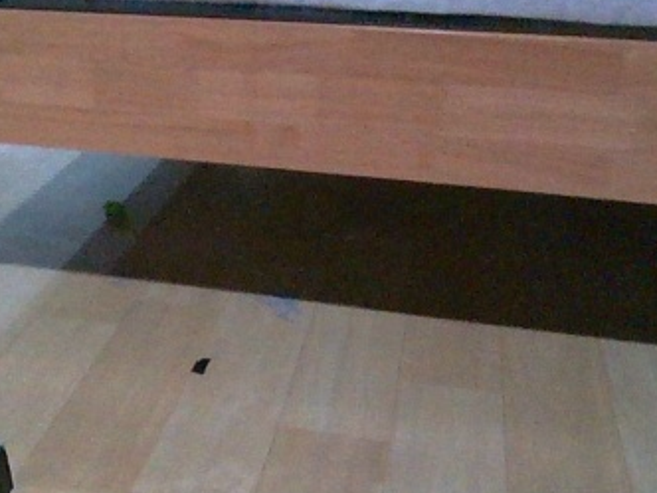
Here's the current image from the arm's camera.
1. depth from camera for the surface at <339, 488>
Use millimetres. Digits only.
825
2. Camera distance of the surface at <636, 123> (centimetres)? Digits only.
86.2
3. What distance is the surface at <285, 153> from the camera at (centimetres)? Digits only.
93.8
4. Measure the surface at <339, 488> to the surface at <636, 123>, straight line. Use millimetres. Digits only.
497
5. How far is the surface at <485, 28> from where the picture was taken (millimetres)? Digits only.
871
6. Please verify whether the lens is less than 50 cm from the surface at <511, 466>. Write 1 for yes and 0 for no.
0
